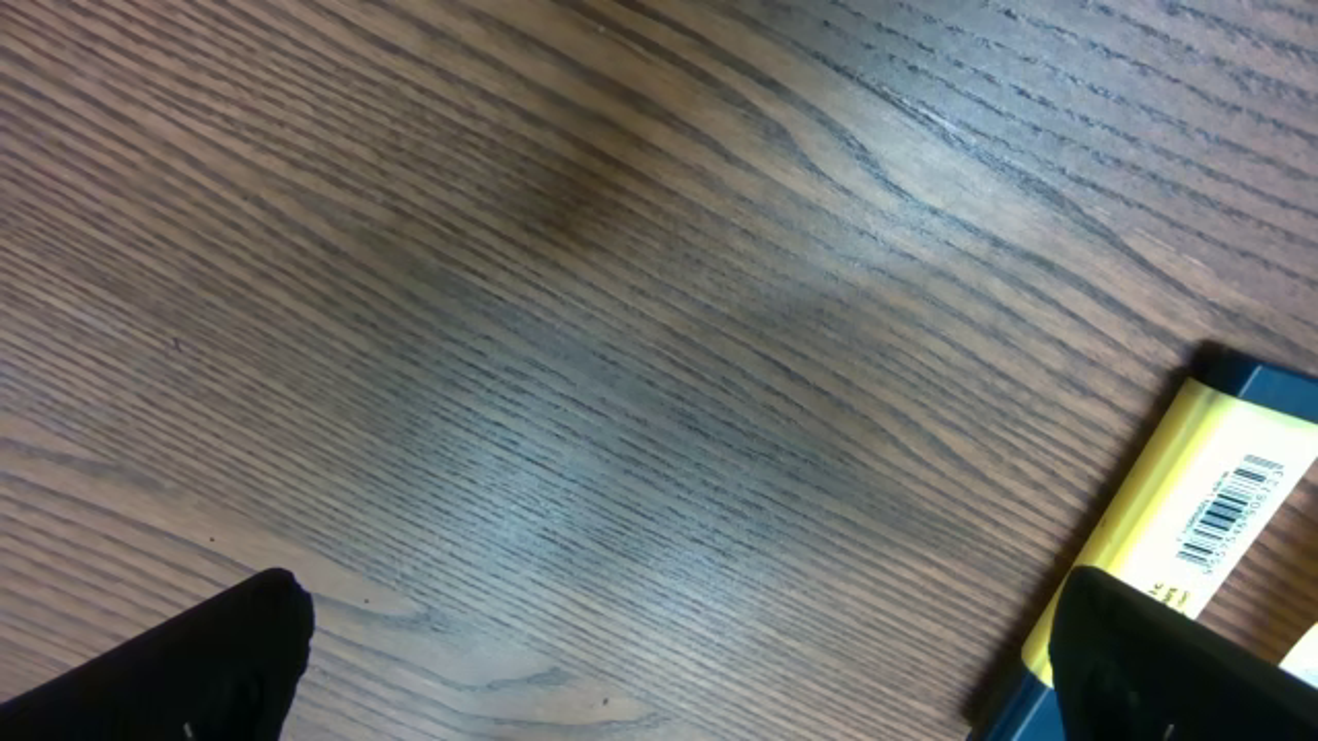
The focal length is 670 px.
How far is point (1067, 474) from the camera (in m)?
0.150
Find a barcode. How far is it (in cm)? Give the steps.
Location: (1246, 484)
Endpoints: (1189, 560), (1265, 459)
Span in pixels = sqrt((1265 - 1189)^2 + (560 - 459)^2) = 126 px
True span ≈ 2.5 cm
Depth = focal length * true span / span in pixels = 670 * 2.5 / 126 = 13.3 cm
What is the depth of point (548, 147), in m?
0.136
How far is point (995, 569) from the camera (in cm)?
16.1
